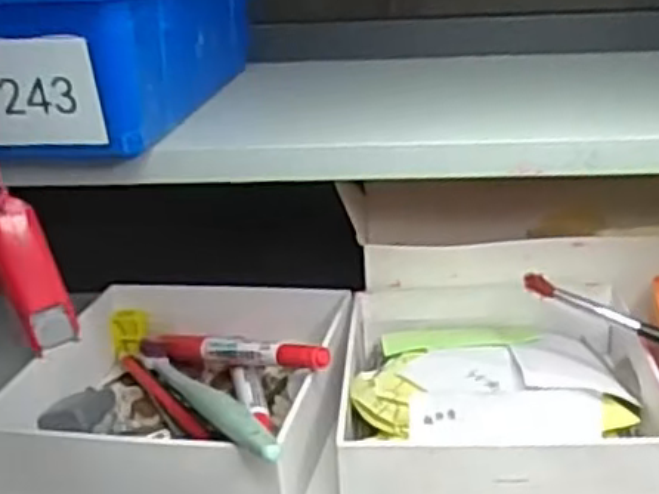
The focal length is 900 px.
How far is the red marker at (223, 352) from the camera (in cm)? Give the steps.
Edges: (139, 345), (331, 357)
True size across the line of sight ≈ 8.9 cm
Size in pixels = √((331 - 139)² + (357 - 345)²) = 192 px
Distance from the camera = focal length × true size / size in pixels = 900 × 8.9 / 192 = 41.7 cm
